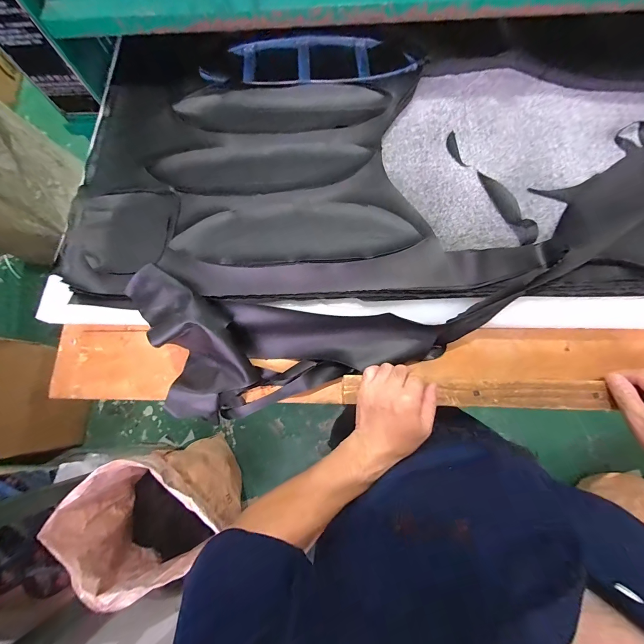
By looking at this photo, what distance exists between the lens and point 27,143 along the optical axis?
122.6cm

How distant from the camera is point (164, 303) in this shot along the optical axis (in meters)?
0.406

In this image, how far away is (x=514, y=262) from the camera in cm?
41.2

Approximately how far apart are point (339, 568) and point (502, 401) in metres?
0.281

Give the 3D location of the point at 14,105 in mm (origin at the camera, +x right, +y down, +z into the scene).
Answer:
(-1835, -1292, 1826)

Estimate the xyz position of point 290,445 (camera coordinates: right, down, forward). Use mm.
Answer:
(-141, 559, 1389)

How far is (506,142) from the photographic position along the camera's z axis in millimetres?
509

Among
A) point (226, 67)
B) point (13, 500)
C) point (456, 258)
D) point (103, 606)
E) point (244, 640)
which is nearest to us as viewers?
point (244, 640)

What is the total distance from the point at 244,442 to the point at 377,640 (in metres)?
1.186

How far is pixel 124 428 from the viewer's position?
1388 mm

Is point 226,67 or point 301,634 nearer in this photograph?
point 301,634

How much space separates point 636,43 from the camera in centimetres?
61.4

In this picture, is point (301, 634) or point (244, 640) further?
point (301, 634)

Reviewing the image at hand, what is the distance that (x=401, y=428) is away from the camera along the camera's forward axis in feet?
1.151

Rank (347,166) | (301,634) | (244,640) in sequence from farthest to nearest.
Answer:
(347,166), (301,634), (244,640)

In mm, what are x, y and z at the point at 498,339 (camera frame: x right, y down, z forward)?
(264, 27, 459)

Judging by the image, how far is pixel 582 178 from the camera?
484mm

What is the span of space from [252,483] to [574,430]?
1378 mm

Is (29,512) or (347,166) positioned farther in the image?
(29,512)

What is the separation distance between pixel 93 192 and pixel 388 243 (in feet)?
1.468

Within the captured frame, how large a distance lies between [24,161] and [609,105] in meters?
1.868

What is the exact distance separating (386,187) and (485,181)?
0.576ft

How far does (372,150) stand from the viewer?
0.472 meters
